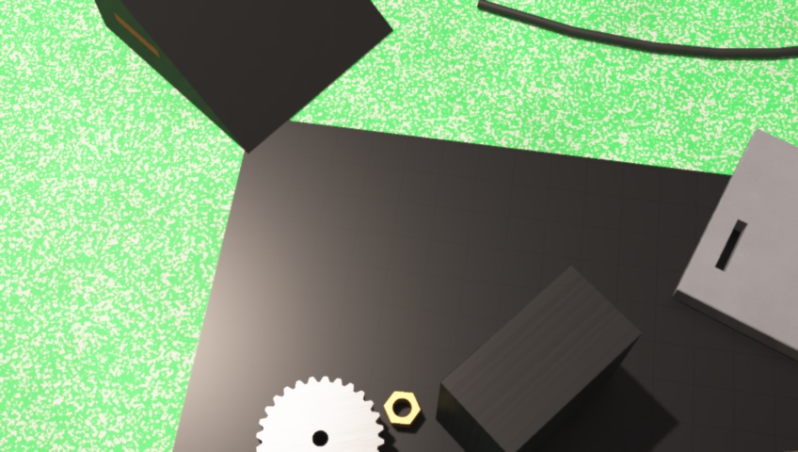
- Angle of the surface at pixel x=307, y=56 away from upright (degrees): 58
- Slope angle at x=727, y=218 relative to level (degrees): 0
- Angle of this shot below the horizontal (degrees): 65
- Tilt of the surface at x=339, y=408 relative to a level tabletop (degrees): 0
